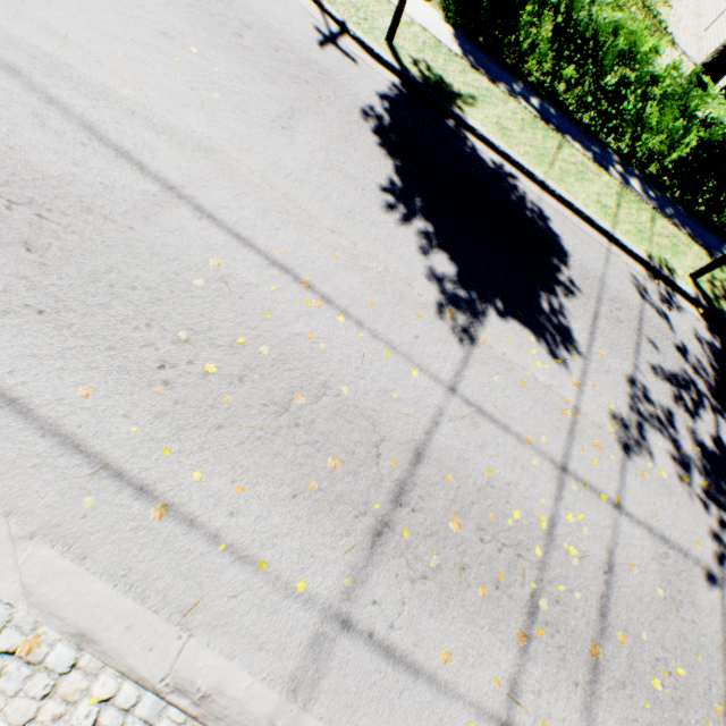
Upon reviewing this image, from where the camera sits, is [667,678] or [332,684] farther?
[667,678]

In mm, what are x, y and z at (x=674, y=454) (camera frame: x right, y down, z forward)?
(4731, 1388, 5516)

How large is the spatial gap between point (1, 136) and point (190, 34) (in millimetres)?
3269

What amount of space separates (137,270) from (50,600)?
2.91 metres

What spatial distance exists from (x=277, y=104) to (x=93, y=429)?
524 cm

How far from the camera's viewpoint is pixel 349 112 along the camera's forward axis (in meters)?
6.11

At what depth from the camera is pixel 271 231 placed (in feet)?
15.0

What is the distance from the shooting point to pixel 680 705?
12.9 feet

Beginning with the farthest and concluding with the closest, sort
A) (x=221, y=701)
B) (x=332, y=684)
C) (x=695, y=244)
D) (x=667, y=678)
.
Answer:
(x=695, y=244), (x=667, y=678), (x=332, y=684), (x=221, y=701)

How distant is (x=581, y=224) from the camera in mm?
7312

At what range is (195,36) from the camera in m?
5.50

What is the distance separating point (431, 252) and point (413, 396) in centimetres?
237

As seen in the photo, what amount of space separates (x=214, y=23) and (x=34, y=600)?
25.5 ft

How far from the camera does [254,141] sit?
200 inches

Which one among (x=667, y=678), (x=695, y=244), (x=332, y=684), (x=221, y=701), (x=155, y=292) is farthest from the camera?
(x=695, y=244)

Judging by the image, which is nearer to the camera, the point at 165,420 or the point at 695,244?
the point at 165,420

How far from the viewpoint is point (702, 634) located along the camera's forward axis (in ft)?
14.4

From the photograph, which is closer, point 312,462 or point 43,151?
point 312,462

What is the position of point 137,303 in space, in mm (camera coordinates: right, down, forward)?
(-2258, -597, 3641)

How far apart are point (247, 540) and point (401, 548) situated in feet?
4.80

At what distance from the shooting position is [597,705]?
143 inches

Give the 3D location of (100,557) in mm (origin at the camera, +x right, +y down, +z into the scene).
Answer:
(-2011, 1490, 2779)

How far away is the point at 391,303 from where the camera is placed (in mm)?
4770
